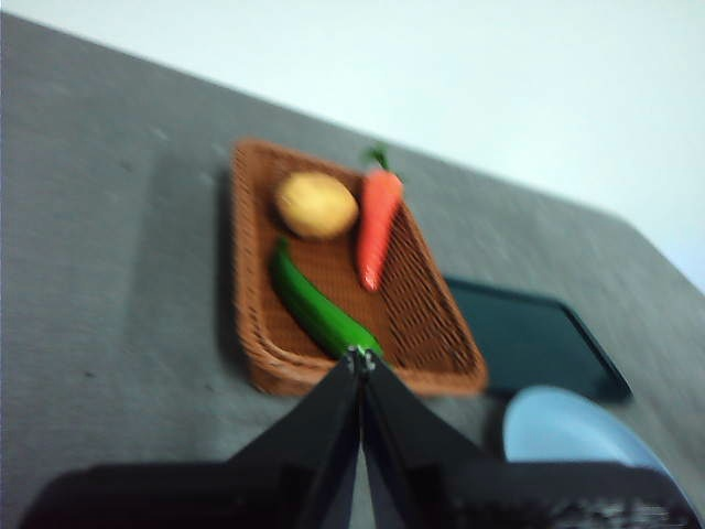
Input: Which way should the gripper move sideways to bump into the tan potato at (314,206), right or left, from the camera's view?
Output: Left
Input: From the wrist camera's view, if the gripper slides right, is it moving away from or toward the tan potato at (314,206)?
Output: Away from
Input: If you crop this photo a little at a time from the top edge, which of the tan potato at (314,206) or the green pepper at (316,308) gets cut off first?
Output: The tan potato
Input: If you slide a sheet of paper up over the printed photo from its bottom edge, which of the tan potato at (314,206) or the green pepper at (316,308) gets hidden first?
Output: The green pepper
